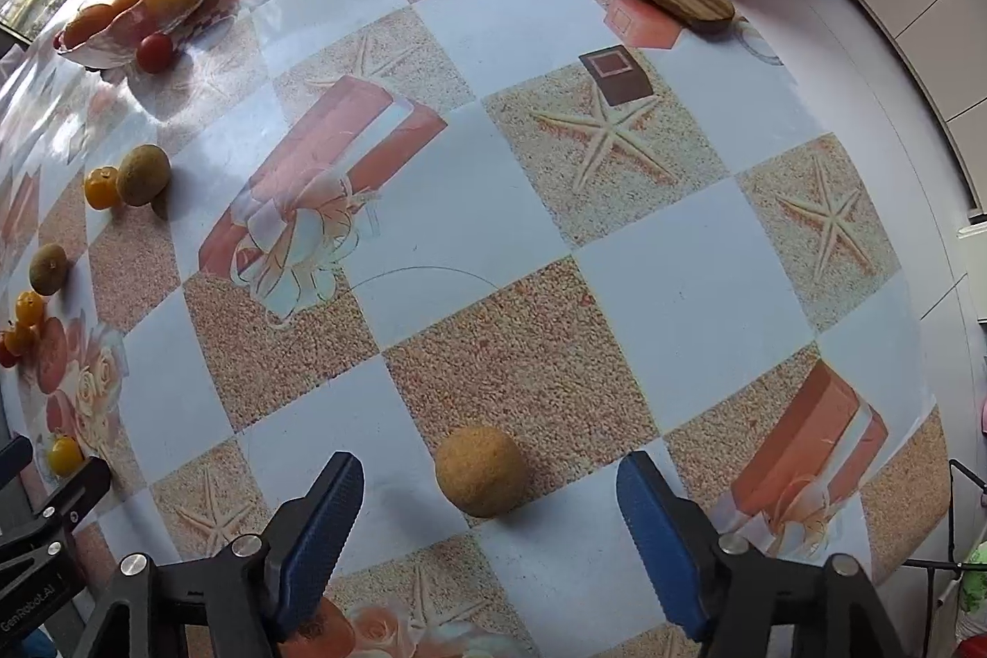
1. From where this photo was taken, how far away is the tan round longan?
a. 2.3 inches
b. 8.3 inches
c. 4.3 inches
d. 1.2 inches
c.
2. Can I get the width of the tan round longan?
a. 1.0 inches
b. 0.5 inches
a.
